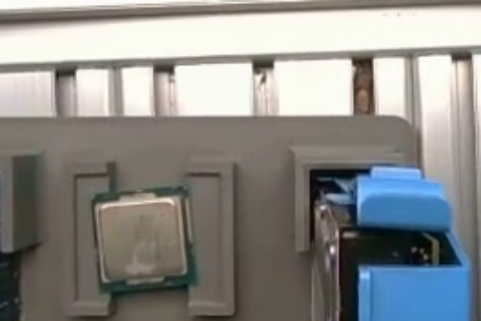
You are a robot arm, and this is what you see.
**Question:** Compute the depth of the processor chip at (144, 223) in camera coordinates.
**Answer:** 10.6 inches

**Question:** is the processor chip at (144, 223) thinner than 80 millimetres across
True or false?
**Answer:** true

